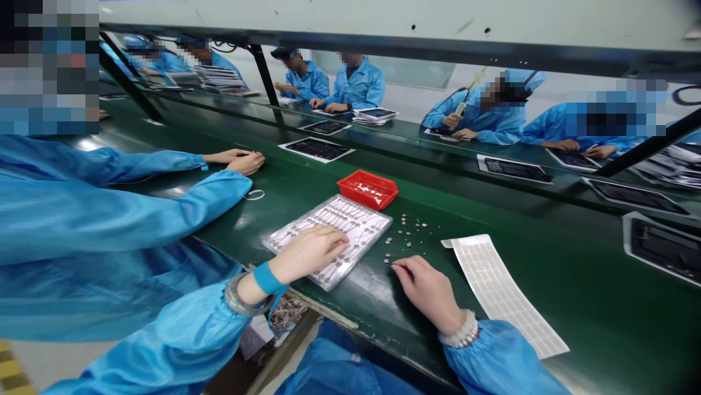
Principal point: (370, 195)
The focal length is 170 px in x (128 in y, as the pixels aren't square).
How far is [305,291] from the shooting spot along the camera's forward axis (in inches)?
11.81

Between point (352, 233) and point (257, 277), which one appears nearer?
point (257, 277)

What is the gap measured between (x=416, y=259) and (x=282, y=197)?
41.5cm

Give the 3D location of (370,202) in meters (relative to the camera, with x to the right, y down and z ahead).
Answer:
(0.001, 0.022, 0.425)

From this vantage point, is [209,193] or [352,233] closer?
[352,233]

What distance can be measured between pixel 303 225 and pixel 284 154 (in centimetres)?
48.2

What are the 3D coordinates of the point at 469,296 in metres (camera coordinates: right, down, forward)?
(0.183, 0.247, 0.314)

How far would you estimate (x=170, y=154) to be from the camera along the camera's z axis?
51.0 centimetres

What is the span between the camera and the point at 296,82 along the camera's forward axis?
1.499 m

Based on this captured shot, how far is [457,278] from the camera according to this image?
33.5 cm

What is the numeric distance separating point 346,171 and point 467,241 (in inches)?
18.67

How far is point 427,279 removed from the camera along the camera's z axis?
0.255 m

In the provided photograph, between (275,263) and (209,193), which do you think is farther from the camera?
(209,193)

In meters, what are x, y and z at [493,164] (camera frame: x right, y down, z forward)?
(0.573, -0.193, 0.789)

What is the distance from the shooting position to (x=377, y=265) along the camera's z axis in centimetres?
34.1

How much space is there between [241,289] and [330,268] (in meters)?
0.127

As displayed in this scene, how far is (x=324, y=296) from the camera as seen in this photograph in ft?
0.973

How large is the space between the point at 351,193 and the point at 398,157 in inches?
15.65

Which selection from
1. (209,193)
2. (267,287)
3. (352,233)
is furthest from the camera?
(209,193)

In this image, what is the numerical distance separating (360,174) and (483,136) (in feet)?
3.081

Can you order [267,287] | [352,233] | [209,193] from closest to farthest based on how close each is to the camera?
[267,287] → [352,233] → [209,193]

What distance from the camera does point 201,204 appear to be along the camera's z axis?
367 mm

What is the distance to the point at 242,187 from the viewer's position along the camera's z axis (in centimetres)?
47.1
